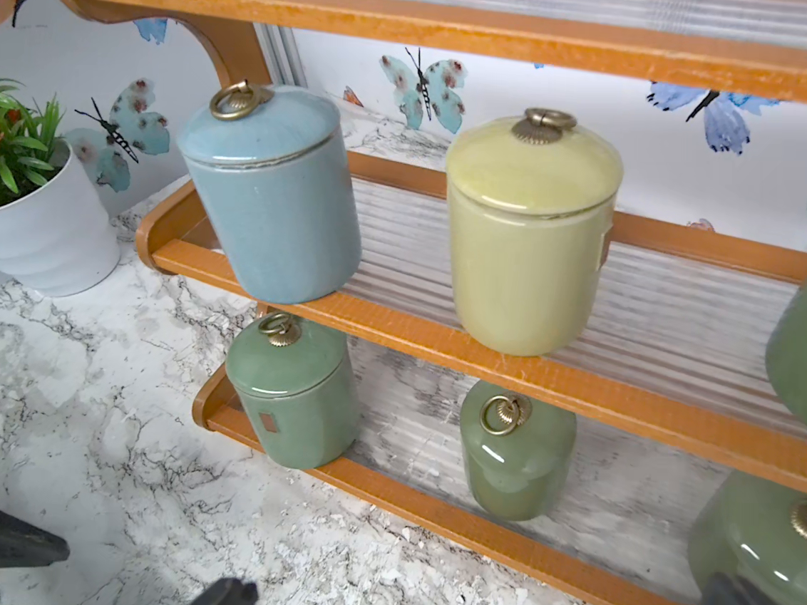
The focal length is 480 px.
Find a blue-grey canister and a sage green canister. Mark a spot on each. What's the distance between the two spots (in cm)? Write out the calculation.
Blue-grey canister: at (260, 146), depth ≈ 21.8 cm
Sage green canister: at (289, 368), depth ≈ 30.8 cm
Offset in the image plane ≈ 10.3 cm
Depth offset = 30.8 − 21.8 = 9.0 cm
Straight-line distance = √(offset in the image plane² + depth offset²) = √(10.3² + 9.0²) = 13.7 cm
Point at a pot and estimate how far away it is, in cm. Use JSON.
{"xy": [46, 238], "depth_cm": 45.8}
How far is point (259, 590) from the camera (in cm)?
33.5
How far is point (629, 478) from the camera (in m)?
0.37
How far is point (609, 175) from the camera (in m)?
0.20
